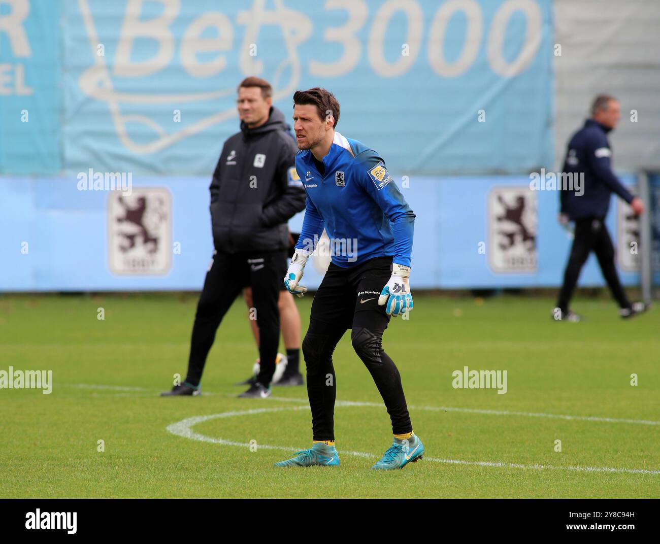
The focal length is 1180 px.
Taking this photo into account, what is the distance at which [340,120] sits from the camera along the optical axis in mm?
19516

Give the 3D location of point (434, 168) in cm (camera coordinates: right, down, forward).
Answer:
(175, -174, 1989)

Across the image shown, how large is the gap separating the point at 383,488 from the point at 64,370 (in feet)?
20.0

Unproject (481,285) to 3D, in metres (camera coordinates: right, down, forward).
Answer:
(2.50, 0.22, 19.58)

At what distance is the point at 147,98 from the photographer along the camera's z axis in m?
19.6

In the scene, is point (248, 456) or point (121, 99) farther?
point (121, 99)

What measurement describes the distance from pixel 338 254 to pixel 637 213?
30.0 ft

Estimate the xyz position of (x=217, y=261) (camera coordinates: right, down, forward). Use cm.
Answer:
(-91, -8, 959)

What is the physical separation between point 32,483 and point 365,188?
7.58ft

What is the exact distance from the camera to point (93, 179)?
1936cm

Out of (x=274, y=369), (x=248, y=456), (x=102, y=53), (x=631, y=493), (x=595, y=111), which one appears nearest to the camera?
(x=631, y=493)

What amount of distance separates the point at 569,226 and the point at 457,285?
3.73m

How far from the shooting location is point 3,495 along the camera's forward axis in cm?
560

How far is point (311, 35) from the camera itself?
1969cm

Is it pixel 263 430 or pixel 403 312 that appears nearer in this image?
pixel 403 312

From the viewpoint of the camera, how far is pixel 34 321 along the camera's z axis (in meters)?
16.3

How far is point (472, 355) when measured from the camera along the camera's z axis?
12180mm

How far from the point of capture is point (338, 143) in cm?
644

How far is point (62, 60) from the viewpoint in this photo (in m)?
19.3

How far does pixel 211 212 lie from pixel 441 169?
1071cm

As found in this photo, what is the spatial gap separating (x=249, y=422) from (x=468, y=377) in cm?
295

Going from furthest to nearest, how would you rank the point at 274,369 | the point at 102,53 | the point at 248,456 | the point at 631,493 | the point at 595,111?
the point at 102,53 > the point at 595,111 > the point at 274,369 > the point at 248,456 > the point at 631,493

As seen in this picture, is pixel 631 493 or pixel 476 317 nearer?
pixel 631 493
